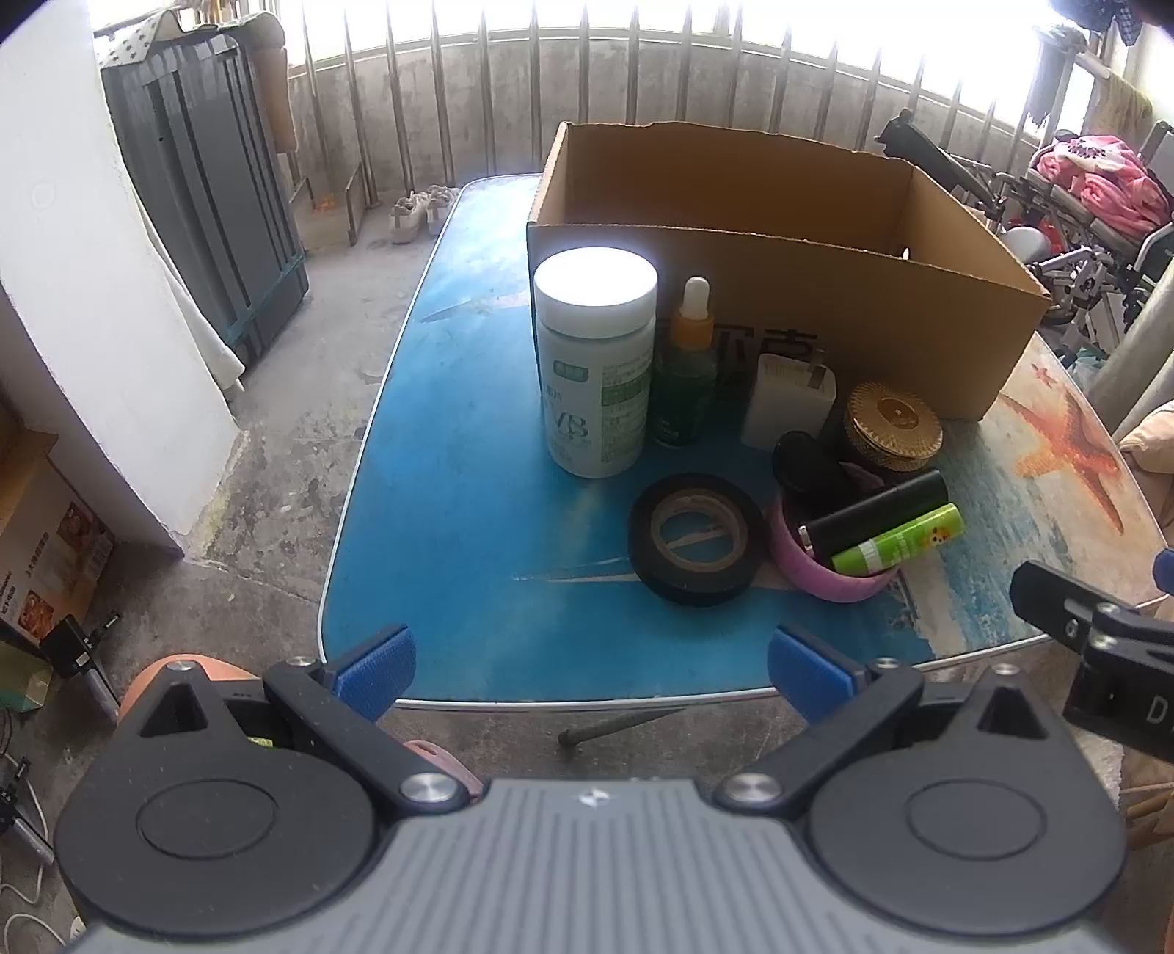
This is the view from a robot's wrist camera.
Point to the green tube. (907,540)
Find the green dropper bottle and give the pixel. (687,368)
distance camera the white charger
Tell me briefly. I'd estimate 270 millimeters.
